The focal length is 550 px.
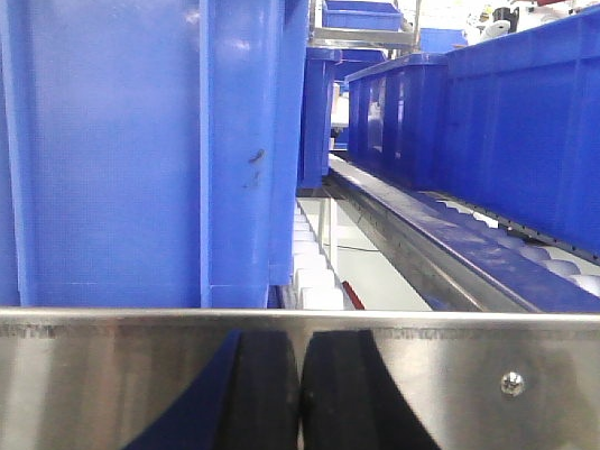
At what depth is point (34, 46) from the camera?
191mm

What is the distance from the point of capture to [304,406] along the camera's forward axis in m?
0.088

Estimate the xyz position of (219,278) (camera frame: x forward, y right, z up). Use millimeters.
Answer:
(212, -31, -21)

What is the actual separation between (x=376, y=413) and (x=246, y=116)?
0.152m

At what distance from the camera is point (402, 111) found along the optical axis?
0.787 meters

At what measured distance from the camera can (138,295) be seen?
21.2 cm

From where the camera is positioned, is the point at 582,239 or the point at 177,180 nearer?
the point at 177,180

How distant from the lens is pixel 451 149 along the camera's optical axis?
646mm

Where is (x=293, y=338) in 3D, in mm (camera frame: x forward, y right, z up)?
(193, -2, -39)

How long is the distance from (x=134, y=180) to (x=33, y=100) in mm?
43

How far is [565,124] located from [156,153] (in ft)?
1.090

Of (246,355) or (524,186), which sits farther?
(524,186)

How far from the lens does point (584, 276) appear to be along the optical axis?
1.048 feet

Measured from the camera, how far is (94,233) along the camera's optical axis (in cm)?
21.8

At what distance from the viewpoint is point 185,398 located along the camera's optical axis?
8.5cm

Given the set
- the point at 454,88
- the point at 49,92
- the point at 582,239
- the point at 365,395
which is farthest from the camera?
the point at 454,88

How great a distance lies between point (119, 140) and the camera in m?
0.198

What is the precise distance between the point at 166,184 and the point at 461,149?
1.570 ft

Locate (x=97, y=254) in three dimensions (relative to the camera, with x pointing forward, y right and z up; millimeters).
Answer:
(222, -81, -12)

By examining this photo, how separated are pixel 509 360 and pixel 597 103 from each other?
0.868 ft

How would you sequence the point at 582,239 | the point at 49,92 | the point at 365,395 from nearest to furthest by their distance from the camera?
the point at 365,395 → the point at 49,92 → the point at 582,239

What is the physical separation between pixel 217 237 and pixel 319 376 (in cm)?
11.1
